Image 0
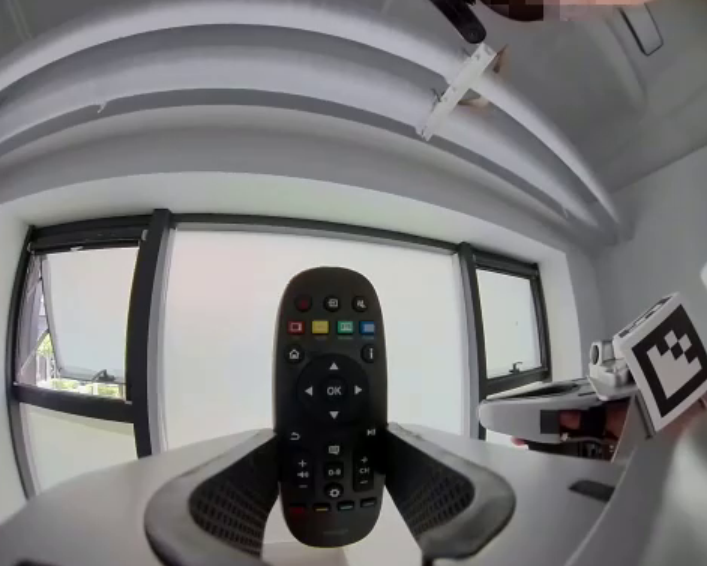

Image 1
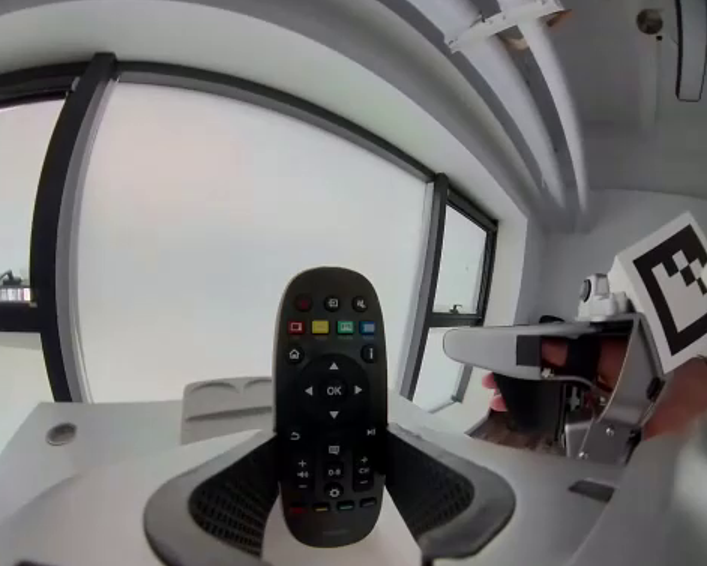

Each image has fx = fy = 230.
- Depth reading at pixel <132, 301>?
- I'd say 53.8 cm.
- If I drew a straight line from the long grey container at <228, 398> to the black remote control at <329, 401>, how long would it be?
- approx 32.2 cm
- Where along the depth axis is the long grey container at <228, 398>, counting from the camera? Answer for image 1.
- That's 29.9 cm.
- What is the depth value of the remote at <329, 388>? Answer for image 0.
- I'd estimate 8.1 cm.
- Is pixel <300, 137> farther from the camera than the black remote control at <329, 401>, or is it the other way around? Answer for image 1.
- That's pixel <300, 137>.
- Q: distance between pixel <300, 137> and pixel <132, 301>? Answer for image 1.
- Around 88.0 cm.
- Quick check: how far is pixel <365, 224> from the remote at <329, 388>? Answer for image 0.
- Straight line: 112.2 cm.
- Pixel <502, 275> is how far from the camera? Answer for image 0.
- Roughly 149.8 cm from the viewpoint.
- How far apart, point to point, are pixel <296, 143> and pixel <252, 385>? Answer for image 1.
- 90.9 cm
